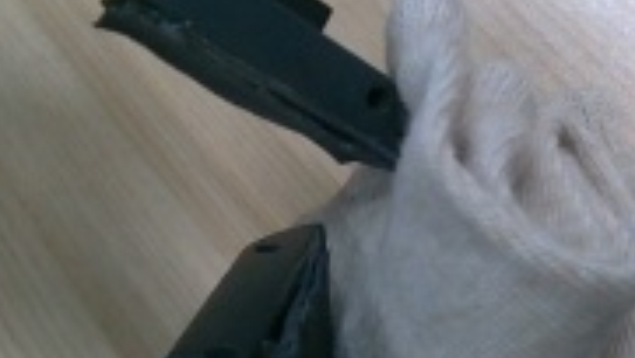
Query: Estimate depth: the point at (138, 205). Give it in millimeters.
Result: Roughly 151 mm.
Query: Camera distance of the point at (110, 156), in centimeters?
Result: That's 15.7 cm.
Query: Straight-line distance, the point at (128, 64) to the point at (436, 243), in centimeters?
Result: Around 10.5 cm.
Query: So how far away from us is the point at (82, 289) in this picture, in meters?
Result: Depth: 0.150 m.
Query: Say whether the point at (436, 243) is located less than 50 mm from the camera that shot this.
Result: no
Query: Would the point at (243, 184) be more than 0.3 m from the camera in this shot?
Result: no
